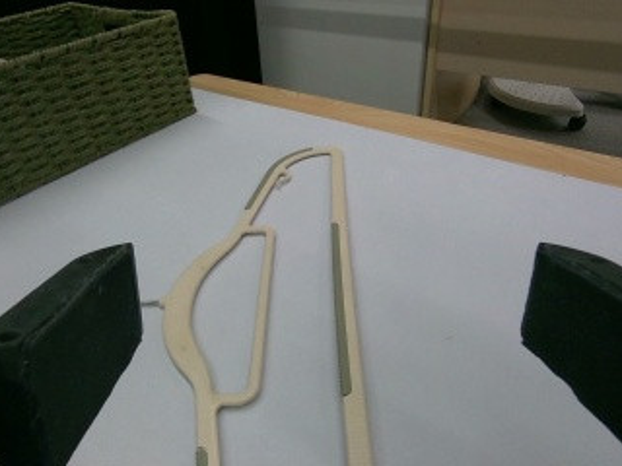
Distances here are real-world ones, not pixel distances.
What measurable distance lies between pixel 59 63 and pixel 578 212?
483mm

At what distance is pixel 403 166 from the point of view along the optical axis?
0.407 metres

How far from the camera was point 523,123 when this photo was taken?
5.803ft

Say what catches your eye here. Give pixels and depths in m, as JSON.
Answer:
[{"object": "basket", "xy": [6, 117], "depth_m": 0.381}]

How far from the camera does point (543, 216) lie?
0.334 metres

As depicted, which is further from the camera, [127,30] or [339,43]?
[339,43]

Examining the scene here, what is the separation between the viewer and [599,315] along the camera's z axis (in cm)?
7.6

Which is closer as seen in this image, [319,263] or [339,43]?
[319,263]

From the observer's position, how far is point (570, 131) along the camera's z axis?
5.559 ft

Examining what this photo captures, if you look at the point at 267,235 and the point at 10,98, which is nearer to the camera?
the point at 267,235

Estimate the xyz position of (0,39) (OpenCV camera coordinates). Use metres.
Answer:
(-0.422, -0.264, 0.552)

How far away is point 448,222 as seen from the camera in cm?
33.6

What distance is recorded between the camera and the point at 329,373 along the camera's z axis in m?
0.237

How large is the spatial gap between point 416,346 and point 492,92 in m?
1.839

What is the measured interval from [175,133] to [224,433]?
385 millimetres

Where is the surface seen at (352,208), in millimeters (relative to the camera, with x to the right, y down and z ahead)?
(35, -21, 359)

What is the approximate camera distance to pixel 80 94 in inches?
16.73

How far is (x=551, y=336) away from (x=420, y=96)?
1560 mm
